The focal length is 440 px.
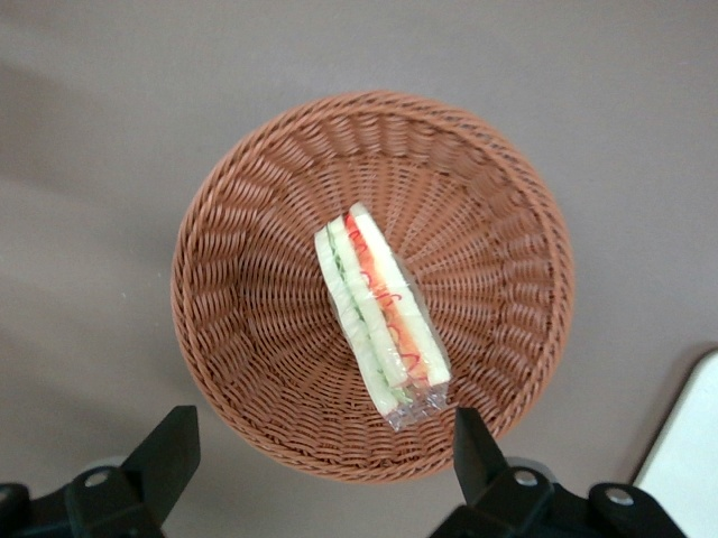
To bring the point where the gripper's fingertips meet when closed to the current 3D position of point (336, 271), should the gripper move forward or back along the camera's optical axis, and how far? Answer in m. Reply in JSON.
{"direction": "forward", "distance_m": 0.140}

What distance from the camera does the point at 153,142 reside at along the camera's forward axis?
34.6 cm

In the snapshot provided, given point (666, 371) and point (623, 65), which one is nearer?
point (623, 65)

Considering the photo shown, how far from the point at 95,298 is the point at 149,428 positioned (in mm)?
125

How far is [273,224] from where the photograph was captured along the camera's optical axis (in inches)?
13.68

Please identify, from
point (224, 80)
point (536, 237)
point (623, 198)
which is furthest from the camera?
point (623, 198)

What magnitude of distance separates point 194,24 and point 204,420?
0.329 m

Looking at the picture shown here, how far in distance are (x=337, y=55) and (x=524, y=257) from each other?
213 millimetres

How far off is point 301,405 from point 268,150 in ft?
0.681

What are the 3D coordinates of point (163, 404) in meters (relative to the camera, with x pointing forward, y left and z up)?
(0.385, 0.177, -0.115)

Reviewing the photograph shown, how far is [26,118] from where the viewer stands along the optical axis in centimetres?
34.1

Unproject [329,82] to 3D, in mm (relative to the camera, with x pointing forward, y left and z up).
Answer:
(340, 26, 151)

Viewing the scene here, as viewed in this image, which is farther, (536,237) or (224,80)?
(224,80)

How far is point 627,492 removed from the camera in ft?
0.310

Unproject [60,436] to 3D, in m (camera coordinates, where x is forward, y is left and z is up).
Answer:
(0.388, 0.271, -0.145)

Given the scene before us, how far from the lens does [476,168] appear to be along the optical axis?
316 mm

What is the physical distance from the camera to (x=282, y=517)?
407mm

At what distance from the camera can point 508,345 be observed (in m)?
0.351

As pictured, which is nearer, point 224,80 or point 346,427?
point 224,80

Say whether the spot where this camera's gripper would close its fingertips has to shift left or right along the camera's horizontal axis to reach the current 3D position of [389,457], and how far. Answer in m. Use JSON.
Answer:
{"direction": "right", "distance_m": 0.034}

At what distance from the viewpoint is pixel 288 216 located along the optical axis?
0.346m

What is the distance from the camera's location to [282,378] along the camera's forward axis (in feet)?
1.215

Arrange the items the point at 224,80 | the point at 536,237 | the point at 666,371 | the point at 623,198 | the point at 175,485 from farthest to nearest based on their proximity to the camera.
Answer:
the point at 666,371 → the point at 623,198 → the point at 224,80 → the point at 536,237 → the point at 175,485

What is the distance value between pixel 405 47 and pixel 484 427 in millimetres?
304

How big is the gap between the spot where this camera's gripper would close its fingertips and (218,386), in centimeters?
19.5

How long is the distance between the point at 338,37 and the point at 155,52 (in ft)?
0.465

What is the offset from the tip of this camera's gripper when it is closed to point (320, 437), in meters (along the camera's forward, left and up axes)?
(0.191, 0.022, -0.080)
